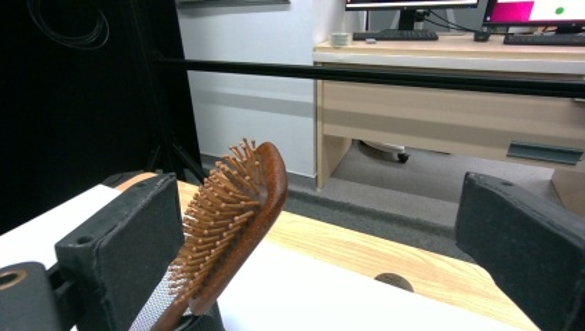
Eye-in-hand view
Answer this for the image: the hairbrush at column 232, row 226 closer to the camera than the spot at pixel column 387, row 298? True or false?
true
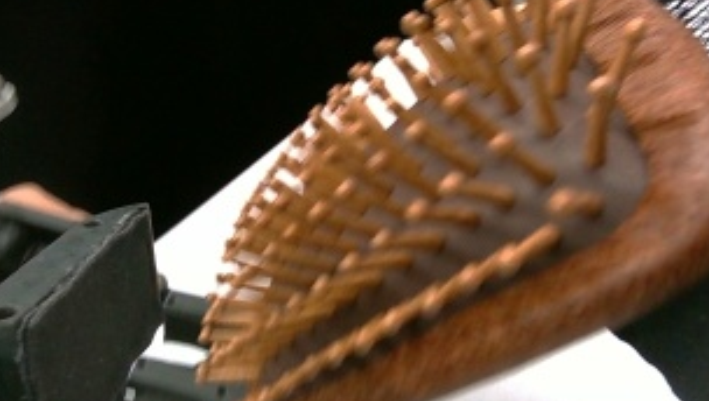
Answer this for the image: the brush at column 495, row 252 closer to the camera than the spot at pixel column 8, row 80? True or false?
true
